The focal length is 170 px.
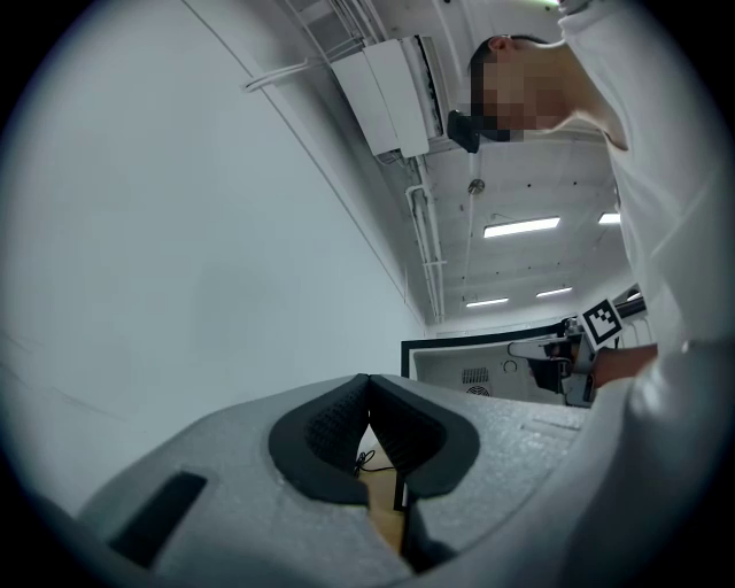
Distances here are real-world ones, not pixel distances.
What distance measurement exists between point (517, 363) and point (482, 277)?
465.1 cm

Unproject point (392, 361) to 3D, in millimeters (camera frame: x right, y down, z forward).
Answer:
(242, 674, 1611)

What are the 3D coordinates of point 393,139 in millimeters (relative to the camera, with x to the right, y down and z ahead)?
(218, -1284, 1170)

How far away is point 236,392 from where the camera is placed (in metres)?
0.361

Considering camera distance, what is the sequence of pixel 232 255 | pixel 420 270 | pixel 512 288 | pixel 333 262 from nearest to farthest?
pixel 232 255
pixel 333 262
pixel 420 270
pixel 512 288

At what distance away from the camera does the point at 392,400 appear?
8.2 centimetres

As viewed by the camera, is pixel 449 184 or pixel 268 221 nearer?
pixel 268 221

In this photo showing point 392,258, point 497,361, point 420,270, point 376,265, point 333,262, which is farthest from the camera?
point 420,270

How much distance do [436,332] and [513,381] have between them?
5.559 metres

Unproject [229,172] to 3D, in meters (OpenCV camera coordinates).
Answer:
(-0.423, -0.366, 0.383)

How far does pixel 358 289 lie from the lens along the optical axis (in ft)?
3.765

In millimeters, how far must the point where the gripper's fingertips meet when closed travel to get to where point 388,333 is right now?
1550

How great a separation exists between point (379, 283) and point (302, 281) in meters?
0.957

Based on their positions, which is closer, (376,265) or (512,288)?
(376,265)

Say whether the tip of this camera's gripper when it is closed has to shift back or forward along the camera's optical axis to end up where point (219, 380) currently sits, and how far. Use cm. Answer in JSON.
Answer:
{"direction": "forward", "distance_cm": 22.3}

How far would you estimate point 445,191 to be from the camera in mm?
2340

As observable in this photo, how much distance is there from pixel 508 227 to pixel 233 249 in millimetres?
2897

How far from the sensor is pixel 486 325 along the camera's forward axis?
486.4 cm

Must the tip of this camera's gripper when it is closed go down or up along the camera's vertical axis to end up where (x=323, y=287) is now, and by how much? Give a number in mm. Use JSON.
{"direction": "up", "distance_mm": 74}

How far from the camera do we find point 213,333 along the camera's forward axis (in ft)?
1.129

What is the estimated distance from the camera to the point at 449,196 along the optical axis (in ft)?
7.930

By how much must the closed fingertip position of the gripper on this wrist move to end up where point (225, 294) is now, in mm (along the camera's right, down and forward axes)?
(-386, -47, 278)

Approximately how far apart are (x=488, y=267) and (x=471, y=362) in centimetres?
433.0

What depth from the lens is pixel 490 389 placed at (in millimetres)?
454

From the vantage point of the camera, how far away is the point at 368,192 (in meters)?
1.707

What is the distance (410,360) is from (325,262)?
61.5 centimetres
